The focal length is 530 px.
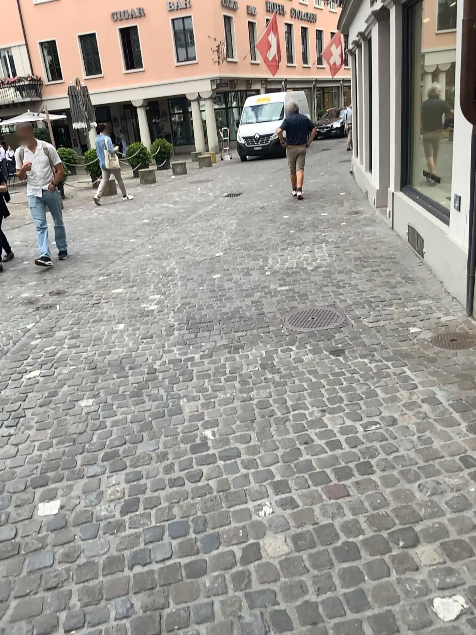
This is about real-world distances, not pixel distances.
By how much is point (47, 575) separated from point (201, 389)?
1552mm

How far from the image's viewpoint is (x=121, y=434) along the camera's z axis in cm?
301

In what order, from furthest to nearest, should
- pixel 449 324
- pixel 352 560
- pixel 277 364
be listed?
pixel 449 324 > pixel 277 364 > pixel 352 560

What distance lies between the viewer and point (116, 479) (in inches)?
103

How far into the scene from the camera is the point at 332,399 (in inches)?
122

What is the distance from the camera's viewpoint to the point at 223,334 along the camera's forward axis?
4273 millimetres

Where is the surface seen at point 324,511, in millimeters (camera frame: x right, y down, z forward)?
(366, 835, 2205)

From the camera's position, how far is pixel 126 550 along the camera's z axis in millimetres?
2137

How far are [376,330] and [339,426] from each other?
4.38 ft

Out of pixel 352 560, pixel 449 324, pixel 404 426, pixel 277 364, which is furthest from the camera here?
pixel 449 324

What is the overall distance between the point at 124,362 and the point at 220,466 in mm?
1624

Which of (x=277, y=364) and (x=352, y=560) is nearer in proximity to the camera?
(x=352, y=560)

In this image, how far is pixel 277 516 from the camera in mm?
2213

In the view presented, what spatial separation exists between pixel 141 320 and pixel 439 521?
10.8 feet

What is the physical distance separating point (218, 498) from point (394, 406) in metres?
1.14

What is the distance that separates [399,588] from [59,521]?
4.76ft

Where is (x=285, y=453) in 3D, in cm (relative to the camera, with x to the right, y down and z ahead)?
(24, 71, 264)

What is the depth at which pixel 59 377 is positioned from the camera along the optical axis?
3.85 m

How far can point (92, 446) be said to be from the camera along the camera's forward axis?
2916 millimetres

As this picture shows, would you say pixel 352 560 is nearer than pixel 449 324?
Yes

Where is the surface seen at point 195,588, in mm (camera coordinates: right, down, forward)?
(-148, 1003, 1913)

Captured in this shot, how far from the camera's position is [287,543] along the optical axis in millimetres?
2055
